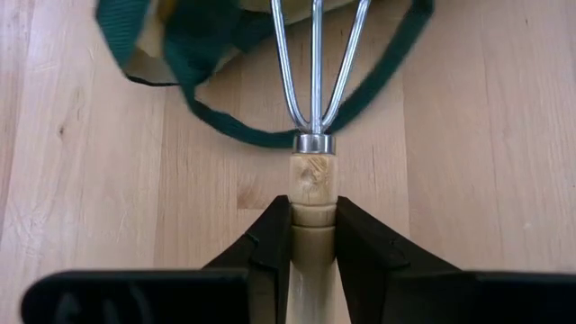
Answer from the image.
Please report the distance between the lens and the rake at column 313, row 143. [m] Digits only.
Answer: 0.098
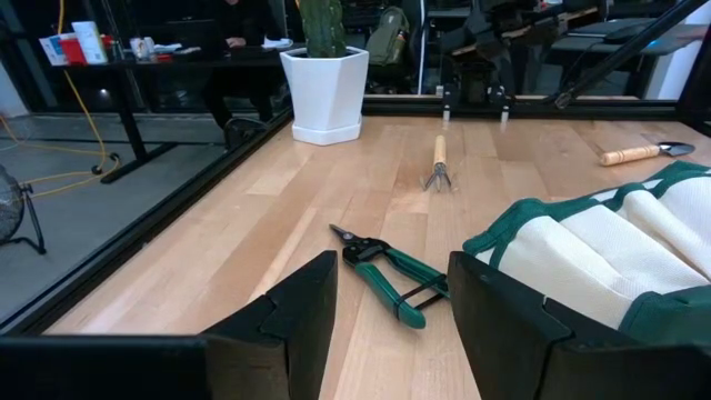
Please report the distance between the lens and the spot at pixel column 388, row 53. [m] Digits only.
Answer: 2.765
